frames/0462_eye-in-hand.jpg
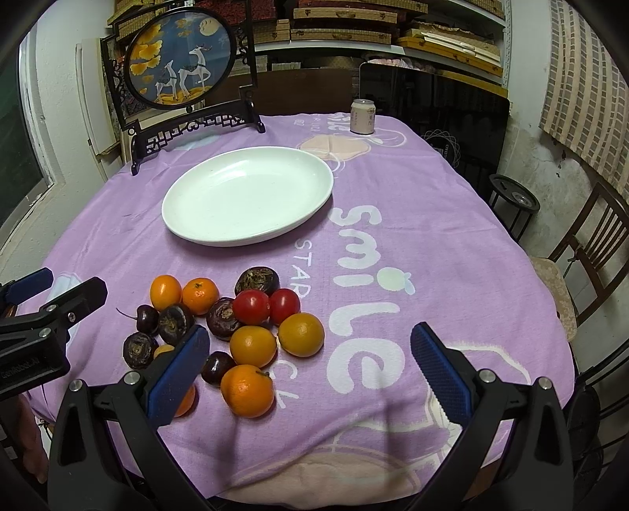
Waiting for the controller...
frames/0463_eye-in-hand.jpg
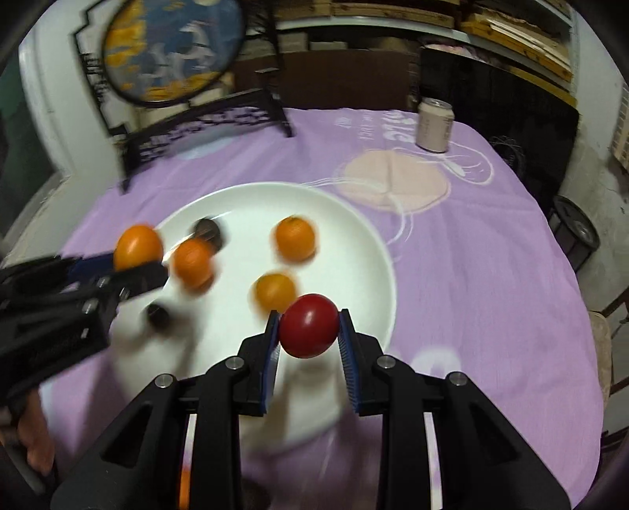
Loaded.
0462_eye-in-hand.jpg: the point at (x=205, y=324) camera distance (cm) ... 21.2
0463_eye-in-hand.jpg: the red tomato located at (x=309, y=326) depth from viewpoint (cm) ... 10.6
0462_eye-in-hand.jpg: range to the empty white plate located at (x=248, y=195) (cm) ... 35.2
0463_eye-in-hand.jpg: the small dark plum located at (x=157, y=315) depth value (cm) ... 17.1
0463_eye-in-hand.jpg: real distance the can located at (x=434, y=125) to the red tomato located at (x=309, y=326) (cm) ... 38.5
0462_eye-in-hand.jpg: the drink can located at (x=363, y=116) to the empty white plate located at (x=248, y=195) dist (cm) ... 38.4
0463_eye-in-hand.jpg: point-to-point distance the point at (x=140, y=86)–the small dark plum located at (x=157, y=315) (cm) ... 44.8
